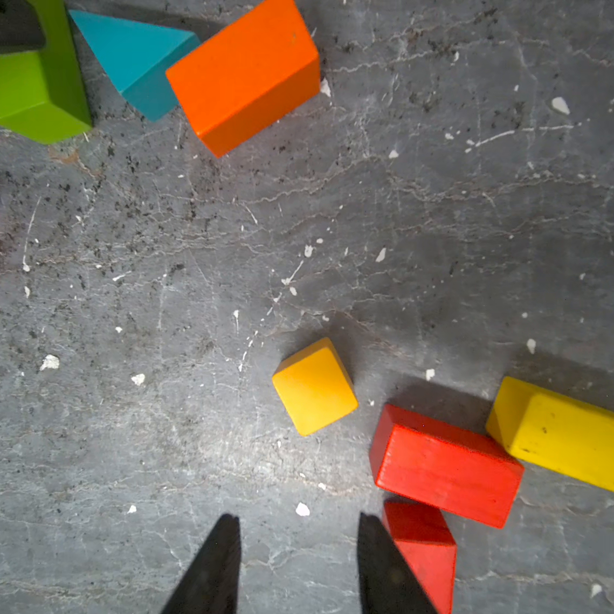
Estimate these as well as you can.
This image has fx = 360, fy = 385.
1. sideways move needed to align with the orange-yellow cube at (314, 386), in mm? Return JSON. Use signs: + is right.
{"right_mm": 2}
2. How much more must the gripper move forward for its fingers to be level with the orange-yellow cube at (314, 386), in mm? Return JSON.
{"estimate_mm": 70}
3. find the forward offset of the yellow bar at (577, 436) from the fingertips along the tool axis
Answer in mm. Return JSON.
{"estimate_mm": 57}
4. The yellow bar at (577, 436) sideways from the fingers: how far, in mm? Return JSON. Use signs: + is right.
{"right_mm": 115}
